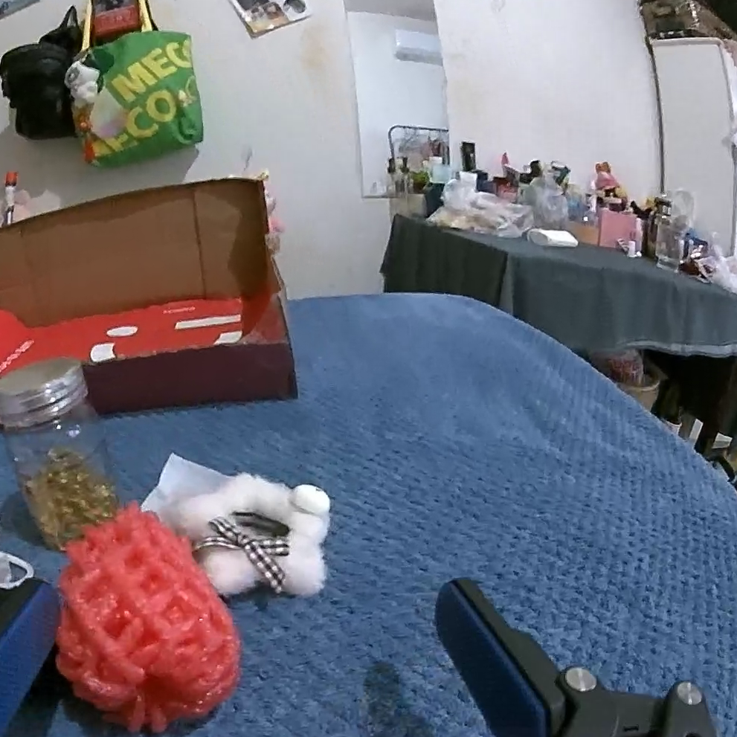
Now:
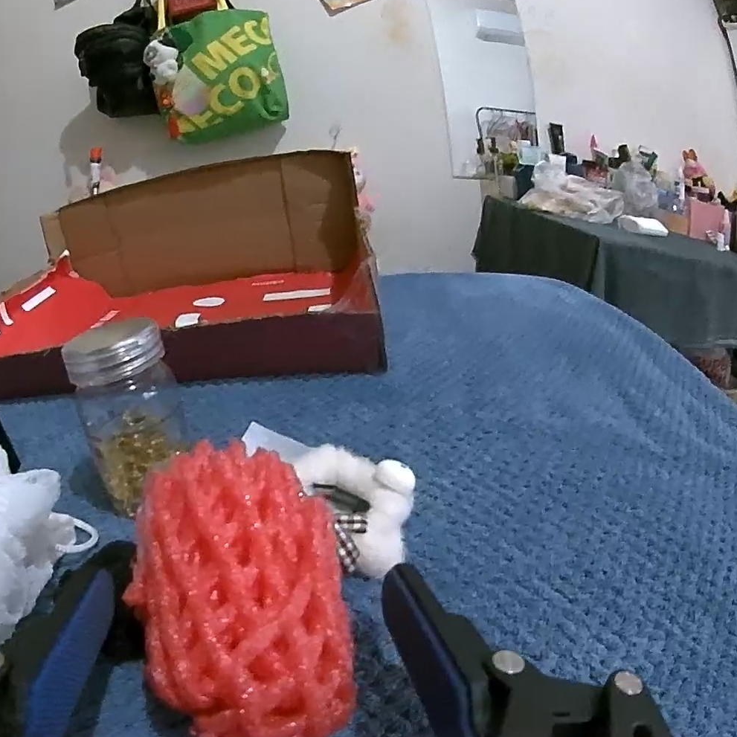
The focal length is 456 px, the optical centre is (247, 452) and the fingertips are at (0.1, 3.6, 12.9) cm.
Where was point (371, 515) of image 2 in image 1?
[291, 537]
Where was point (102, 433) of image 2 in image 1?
[29, 471]
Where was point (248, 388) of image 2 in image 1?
[165, 419]
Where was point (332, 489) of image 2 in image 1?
[251, 516]
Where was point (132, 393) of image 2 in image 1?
[58, 432]
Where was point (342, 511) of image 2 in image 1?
[263, 536]
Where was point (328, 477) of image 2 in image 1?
[247, 504]
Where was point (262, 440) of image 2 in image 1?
[180, 473]
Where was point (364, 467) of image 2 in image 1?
[280, 493]
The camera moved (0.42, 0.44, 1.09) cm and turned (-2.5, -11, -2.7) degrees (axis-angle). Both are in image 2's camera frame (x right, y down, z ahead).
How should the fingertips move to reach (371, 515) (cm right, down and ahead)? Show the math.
In image 1: (291, 537)
Lens distortion: small
With the camera's turn undone = (291, 537) rotated by (2.5, 11, 2.7) degrees = (378, 523)
Disparity in y = 523 - 515 = 8 px, too small to triangulate
Estimated depth ~ 14.9 cm
Right of the camera ~ 4.2 cm
Down from the camera ~ 2.1 cm
From the fingertips = (right, down, depth) - fingertips = (4.2, 2.1, 14.9) - (0.1, 3.6, 12.9) = (4.1, -1.5, 2.0) cm
Would closing now pinch that exact spot? no
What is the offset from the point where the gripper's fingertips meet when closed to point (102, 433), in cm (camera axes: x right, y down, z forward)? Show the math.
In image 1: (29, 471)
Lens distortion: too large to triangulate
Estimated depth ~ 17.5 cm
Right of the camera ~ -5.8 cm
Down from the camera ~ -0.7 cm
From the fingertips = (right, down, depth) - fingertips = (-5.8, -0.7, 17.5) - (0.1, 3.6, 12.9) = (-5.9, -4.3, 4.6) cm
Would closing now pinch that exact spot? no
